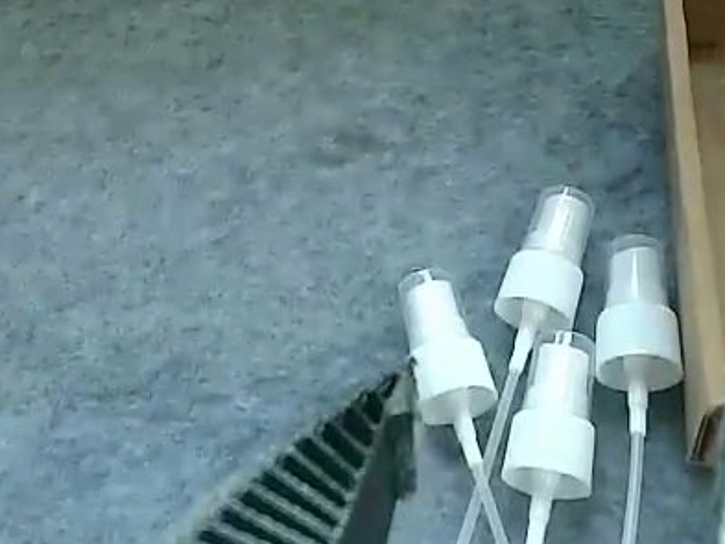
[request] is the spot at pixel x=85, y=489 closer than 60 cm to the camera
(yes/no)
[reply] yes
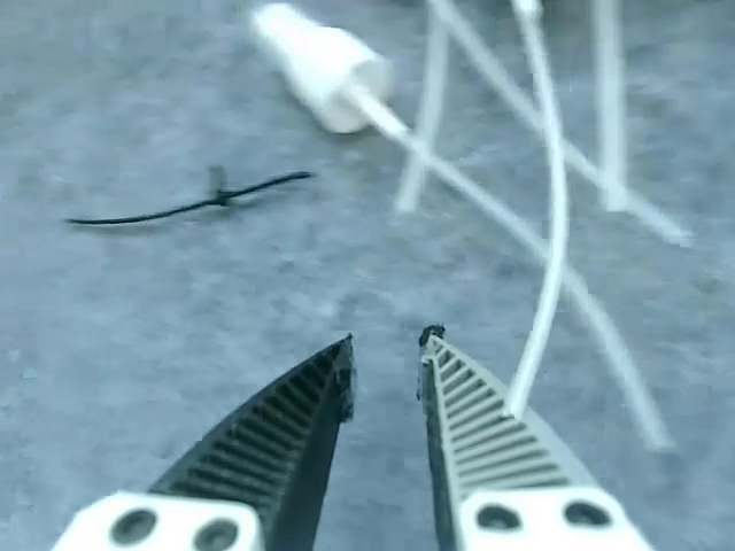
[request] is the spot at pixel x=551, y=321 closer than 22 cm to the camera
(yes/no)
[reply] yes
